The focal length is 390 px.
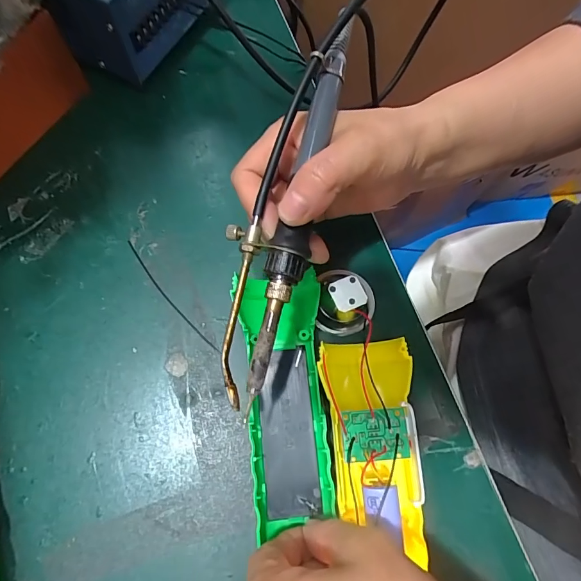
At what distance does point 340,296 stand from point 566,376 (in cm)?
13.3

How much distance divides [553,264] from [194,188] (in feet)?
0.814

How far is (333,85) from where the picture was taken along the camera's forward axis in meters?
0.202

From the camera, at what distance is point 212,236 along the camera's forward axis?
273mm

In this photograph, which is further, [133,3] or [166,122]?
[166,122]

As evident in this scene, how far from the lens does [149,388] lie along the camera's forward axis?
0.240 metres

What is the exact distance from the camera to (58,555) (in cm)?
21.1

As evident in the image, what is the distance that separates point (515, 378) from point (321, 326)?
5.44 inches

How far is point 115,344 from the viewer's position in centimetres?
24.8

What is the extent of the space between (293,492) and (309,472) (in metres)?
0.014

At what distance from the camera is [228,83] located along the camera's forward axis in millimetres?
319

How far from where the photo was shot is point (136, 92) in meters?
0.314

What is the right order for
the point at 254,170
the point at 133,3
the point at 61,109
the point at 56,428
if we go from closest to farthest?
the point at 254,170 → the point at 56,428 → the point at 133,3 → the point at 61,109

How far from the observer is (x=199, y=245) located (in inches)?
10.68

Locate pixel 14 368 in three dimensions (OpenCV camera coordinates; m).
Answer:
(-0.173, 0.049, 0.244)

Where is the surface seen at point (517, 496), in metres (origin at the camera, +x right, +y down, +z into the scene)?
(0.158, 0.143, 0.269)

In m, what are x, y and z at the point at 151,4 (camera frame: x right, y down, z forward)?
(-0.100, -0.205, 0.279)

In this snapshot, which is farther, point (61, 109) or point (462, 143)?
point (61, 109)

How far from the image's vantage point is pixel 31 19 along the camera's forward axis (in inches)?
9.83

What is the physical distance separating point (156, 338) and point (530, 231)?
34.0 centimetres

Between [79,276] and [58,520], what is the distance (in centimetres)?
14.6

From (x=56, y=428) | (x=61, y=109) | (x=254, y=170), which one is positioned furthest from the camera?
(x=61, y=109)

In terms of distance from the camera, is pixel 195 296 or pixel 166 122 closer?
pixel 195 296
